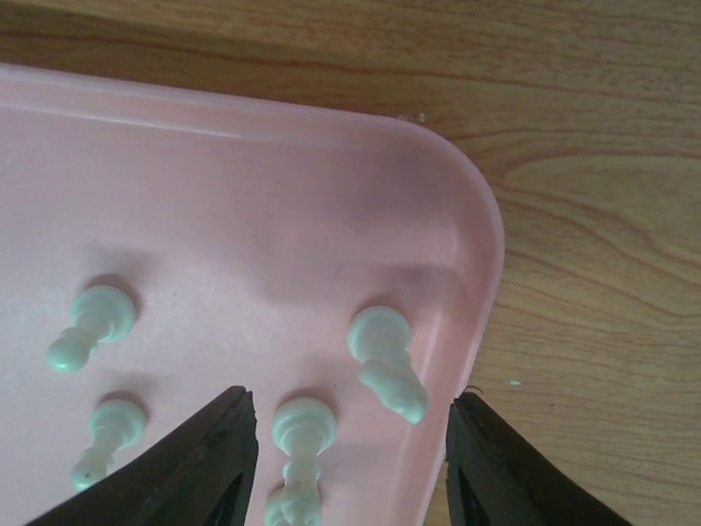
> How far is the white pawn near x=103, y=312 from me, looking through this camera? (in centimetres) Round it. Just the number.
11
> Which way and how far, horizontally and vertically, to line the fingers up with the pink tray near x=256, y=219? (in centimetres) Round it.
left by 3, up by 4
> how far do the fingers have to go forward to get to the pink tray near x=256, y=219
(in centimetres) Round it. Just the number.
3
> Is the white pawn near x=103, y=312 left or right of the gripper, and by how much? (in centimetres) Round it.
left by 6
